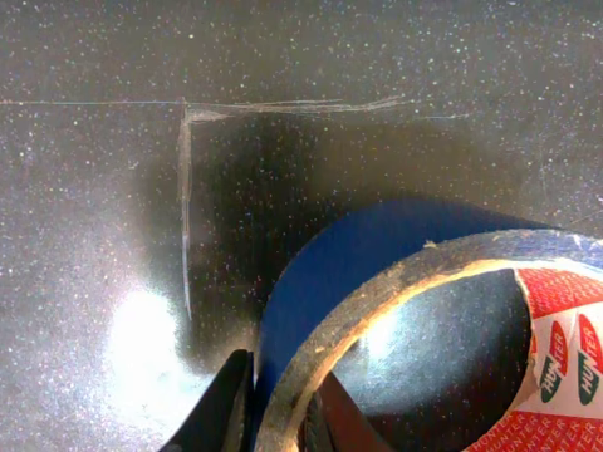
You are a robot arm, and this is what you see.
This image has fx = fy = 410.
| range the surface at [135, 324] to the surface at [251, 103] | 71 millimetres |
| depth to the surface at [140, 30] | 105 millimetres |
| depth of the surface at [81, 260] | 113 millimetres |
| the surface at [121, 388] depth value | 119 millimetres |
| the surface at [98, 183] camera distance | 110 millimetres |
